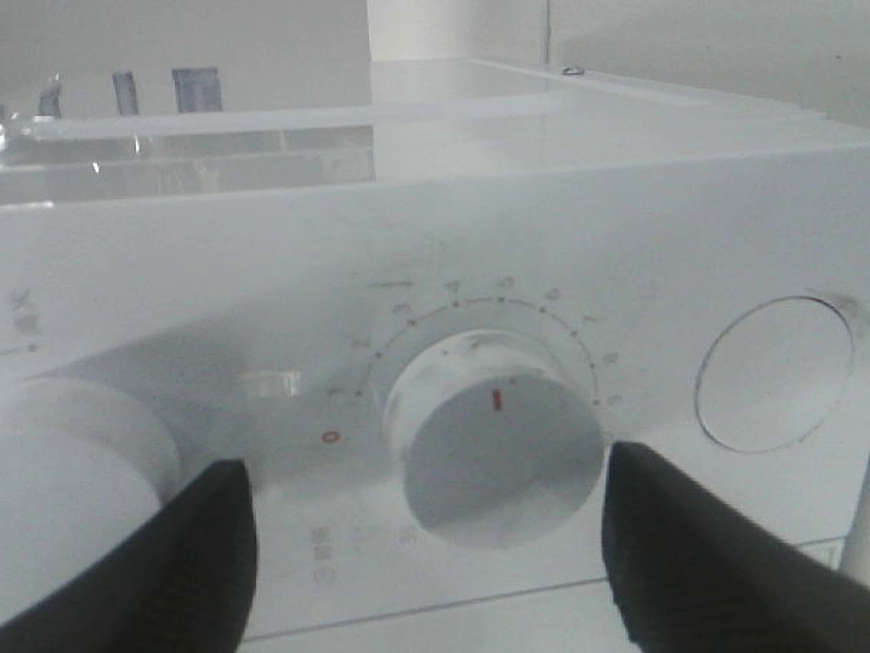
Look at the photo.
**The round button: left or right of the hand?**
right

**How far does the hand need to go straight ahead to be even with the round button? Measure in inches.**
approx. 1.1 inches

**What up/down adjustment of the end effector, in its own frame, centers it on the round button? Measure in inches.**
up: 0.4 inches

